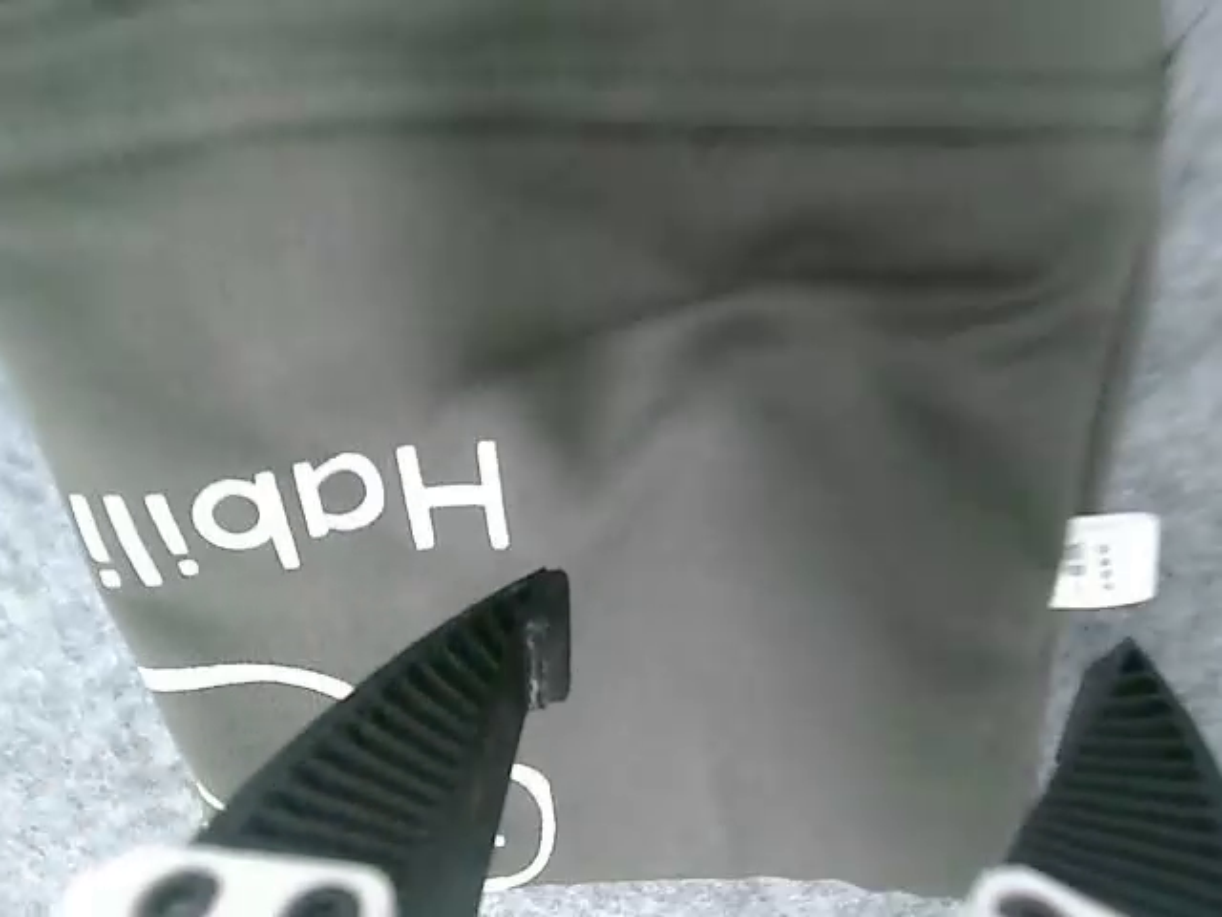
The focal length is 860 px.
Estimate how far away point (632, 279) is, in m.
0.133
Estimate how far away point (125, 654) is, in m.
0.173
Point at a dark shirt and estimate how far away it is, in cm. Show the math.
Location: (766, 363)
Edge pixels: (42, 447), (1100, 447)
Size in the image = 1100 - 42 = 1058 px
True size ≈ 18.0 cm
Depth = focal length * true size / size in the image = 860 * 18.0 / 1058 = 14.6 cm
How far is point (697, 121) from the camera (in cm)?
12.4
